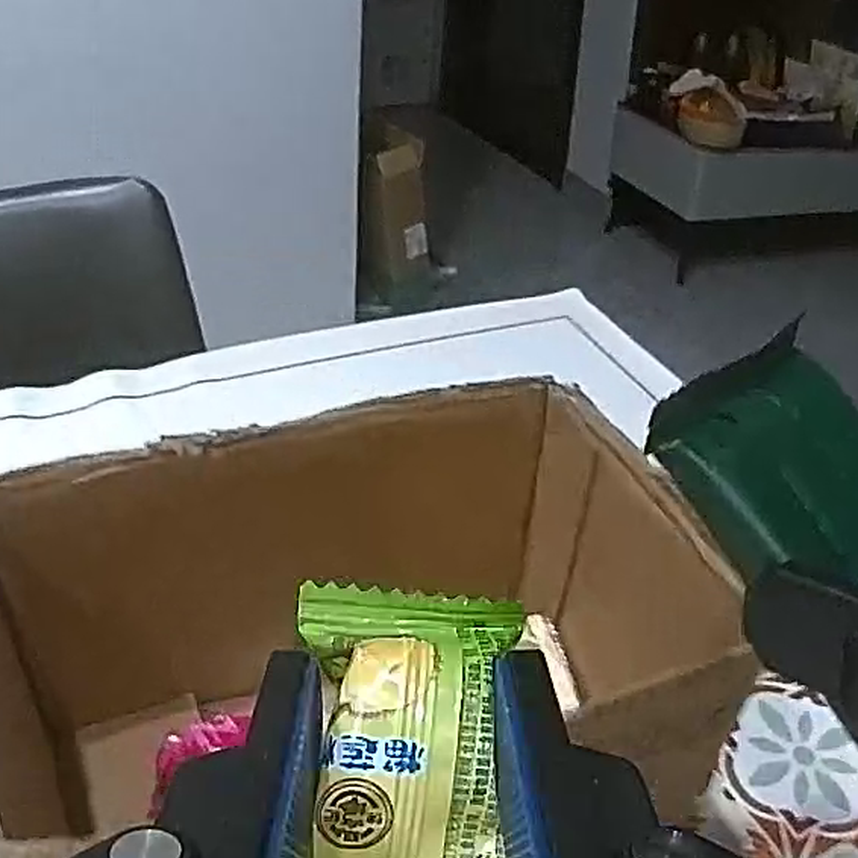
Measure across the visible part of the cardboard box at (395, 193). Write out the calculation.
True size ≈ 27.9 cm
Edge pixels: (395, 125), (395, 284)
Apparent size = 284 − 125 = 159 px
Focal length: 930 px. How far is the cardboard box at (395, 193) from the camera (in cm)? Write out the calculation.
Distance = focal length × true size ÷ apparent size = 930 × 27.9 ÷ 159 = 163.2 cm
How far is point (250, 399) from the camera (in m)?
0.614
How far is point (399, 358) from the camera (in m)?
0.662
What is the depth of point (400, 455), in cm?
35.5
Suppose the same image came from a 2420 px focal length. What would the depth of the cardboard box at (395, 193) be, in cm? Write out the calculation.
Distance = focal length × true size ÷ apparent size = 2420 × 27.9 ÷ 159 = 424.6 cm
